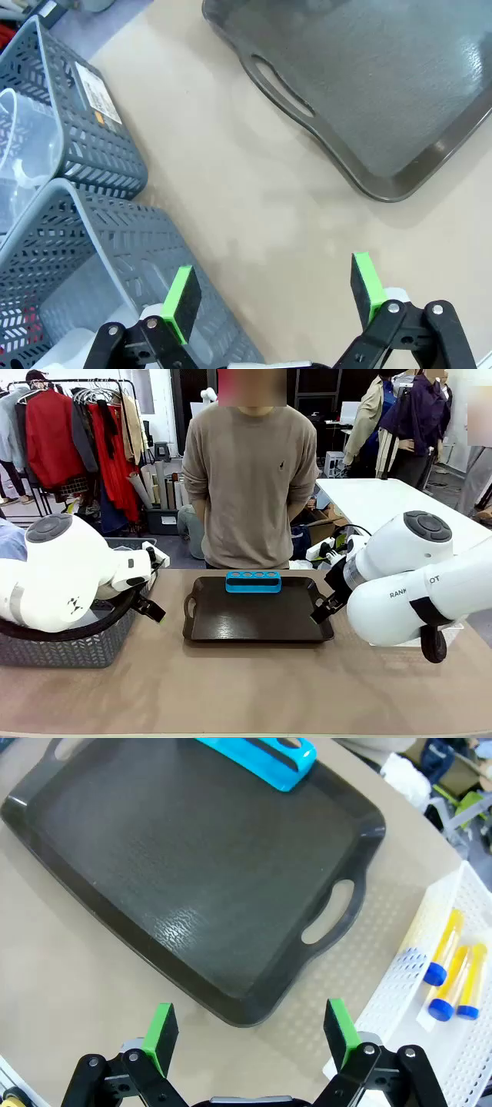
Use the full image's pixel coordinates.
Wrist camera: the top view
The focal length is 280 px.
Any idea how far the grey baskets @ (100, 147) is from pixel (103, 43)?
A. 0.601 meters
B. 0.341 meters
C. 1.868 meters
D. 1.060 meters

C

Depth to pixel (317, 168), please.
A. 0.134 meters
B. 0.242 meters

B

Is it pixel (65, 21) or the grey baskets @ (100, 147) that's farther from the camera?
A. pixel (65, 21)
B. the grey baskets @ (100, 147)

A

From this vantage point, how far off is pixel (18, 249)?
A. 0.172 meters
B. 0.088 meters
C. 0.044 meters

A

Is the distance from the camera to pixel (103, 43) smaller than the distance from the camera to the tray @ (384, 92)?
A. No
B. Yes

A

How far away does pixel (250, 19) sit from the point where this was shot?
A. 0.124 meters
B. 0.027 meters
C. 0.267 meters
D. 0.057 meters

C

